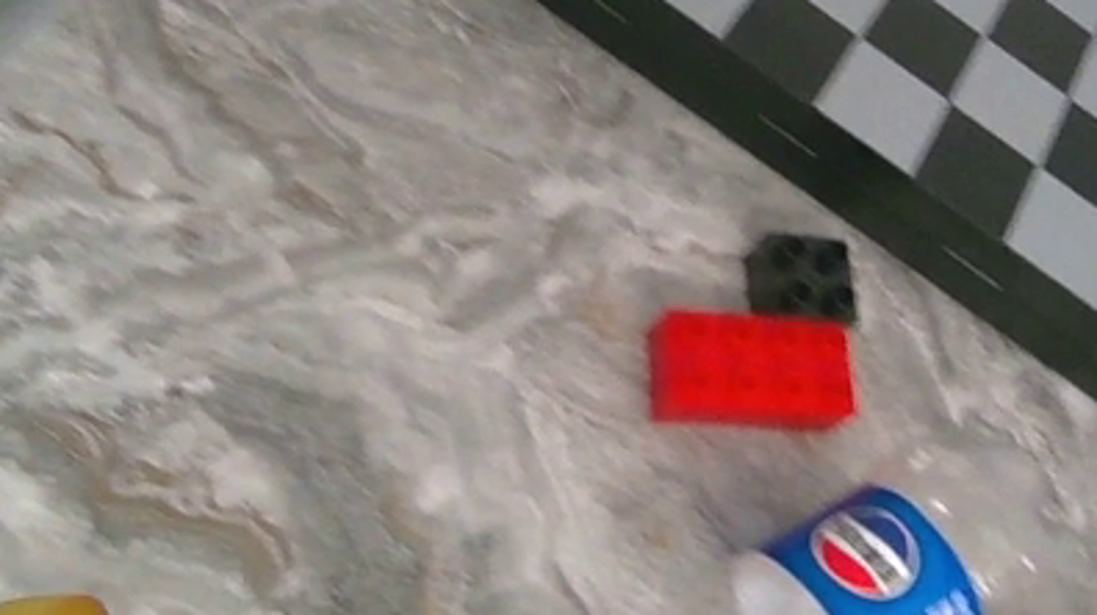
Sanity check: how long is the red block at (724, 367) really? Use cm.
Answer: 6.5 cm, roughly.
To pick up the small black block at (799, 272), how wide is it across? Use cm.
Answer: The small black block at (799, 272): about 3.5 cm.
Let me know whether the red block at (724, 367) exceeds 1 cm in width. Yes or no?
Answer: Yes.
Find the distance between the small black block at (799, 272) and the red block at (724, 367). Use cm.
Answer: 4.8 cm or so.
